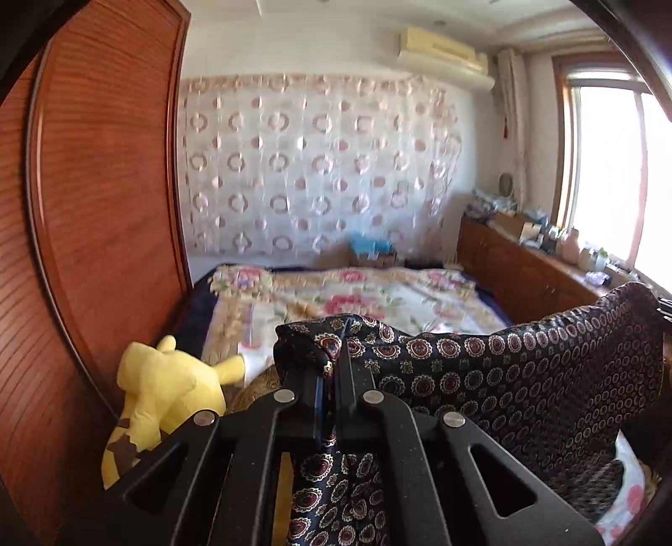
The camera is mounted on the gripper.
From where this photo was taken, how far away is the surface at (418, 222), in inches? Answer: 76.6 in
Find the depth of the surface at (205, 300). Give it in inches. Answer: 37.6 in
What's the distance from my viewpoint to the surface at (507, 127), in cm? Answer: 151.1 cm
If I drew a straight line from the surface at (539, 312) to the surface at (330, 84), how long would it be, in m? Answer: 2.035 m
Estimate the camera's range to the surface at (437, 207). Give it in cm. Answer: 190.4 cm
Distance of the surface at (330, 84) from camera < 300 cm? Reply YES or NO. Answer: YES
